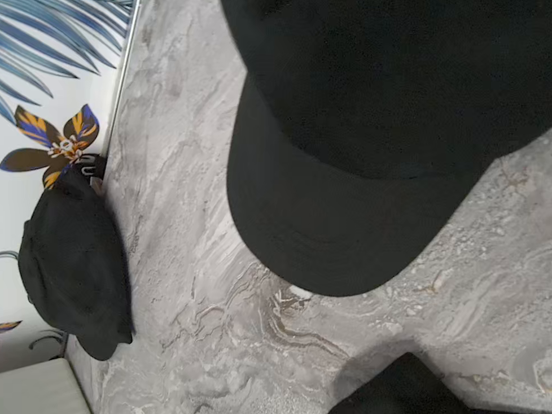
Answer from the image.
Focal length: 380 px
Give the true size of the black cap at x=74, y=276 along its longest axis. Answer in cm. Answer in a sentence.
A ruler laid along the black cap at x=74, y=276 would read about 22.4cm.
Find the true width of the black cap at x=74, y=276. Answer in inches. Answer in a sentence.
To grasp the black cap at x=74, y=276, the gripper must open about 4.7in.
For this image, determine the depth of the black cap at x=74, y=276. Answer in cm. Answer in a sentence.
The camera sees the black cap at x=74, y=276 at a depth of 42.8cm.
